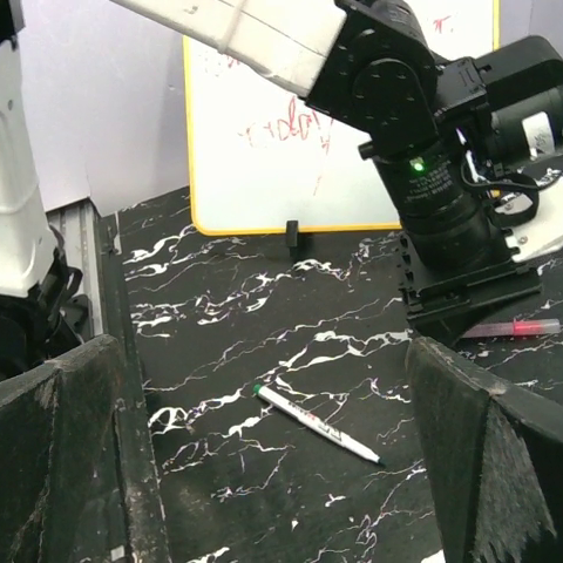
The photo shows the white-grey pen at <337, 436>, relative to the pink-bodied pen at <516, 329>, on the left.
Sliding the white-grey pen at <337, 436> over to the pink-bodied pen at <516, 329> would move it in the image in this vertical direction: up.
